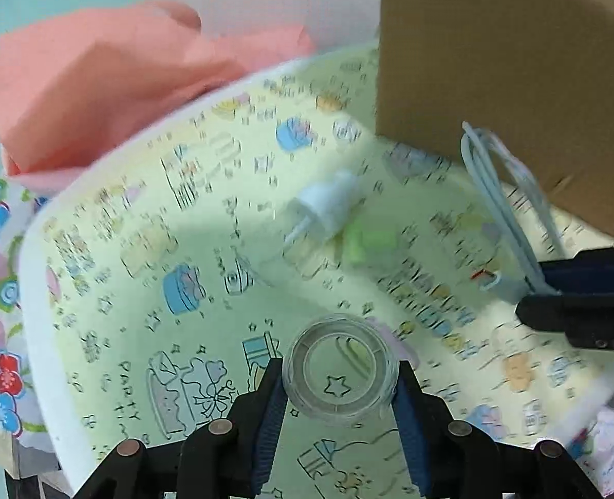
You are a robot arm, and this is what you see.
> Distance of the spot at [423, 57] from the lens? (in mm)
approximately 150 mm
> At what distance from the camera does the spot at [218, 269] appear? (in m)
approximately 0.200 m
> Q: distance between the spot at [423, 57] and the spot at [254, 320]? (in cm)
approximately 18.8 cm
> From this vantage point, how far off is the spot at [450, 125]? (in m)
approximately 0.191 m
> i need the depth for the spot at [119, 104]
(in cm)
approximately 25.9 cm
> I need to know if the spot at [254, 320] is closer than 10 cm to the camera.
no
